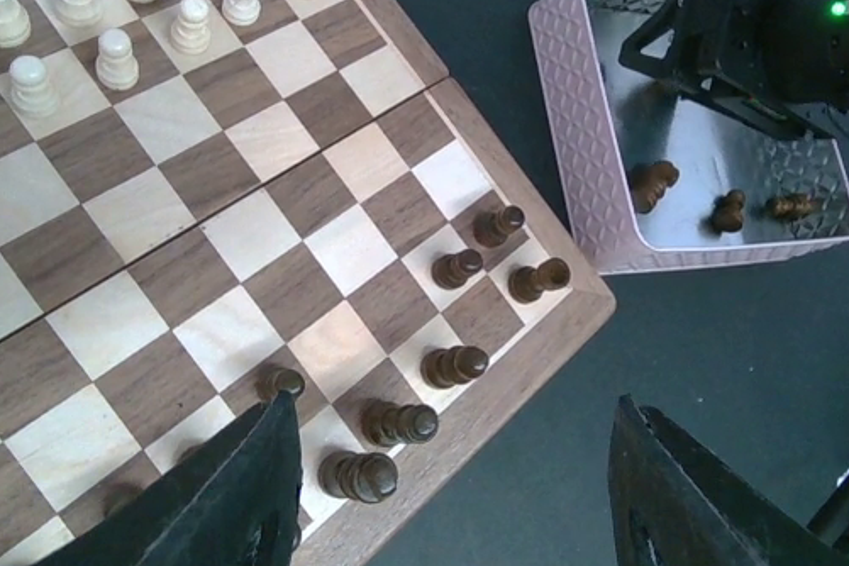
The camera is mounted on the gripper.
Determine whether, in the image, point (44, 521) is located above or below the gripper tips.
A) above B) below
B) below
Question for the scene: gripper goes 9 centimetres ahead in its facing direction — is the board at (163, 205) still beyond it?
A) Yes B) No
A) Yes
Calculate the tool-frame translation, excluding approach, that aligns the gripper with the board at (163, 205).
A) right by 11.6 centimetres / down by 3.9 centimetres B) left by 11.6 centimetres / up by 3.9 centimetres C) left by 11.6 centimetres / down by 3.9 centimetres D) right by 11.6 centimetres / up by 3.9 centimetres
C) left by 11.6 centimetres / down by 3.9 centimetres
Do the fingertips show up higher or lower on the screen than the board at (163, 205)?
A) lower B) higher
A) lower
